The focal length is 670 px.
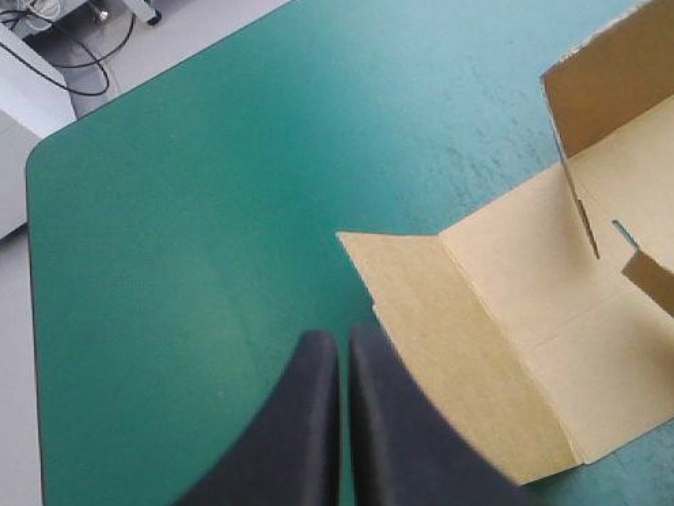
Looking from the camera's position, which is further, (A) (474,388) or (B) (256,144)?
(B) (256,144)

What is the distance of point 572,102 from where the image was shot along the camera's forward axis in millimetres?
450

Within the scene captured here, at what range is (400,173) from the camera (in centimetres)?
54.4

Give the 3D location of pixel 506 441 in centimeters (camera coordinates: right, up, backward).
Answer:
(10.5, -11.7, -43.2)

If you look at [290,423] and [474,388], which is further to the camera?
[474,388]

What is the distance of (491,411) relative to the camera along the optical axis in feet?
1.430

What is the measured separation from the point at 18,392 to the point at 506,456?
155.7 centimetres

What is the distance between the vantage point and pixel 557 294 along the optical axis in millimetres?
457

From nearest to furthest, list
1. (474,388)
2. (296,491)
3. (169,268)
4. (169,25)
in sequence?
(296,491)
(474,388)
(169,268)
(169,25)

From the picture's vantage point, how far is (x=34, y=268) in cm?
66.6

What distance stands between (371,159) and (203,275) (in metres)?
0.176

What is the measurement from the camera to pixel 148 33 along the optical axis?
83.32 inches

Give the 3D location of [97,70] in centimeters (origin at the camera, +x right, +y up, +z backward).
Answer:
(-77.2, 59.0, -213.4)

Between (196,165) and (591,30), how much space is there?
367 mm

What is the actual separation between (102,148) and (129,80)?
1.475 meters

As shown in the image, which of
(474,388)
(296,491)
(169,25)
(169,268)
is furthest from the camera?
(169,25)

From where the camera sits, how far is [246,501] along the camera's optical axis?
7.0 cm

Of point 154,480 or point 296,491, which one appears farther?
point 154,480

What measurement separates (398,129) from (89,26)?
2035mm

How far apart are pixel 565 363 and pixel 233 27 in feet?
5.767

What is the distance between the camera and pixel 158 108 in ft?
2.274

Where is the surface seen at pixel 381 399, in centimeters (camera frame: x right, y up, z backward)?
(0.6, -2.0, -9.2)

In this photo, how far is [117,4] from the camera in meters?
2.249
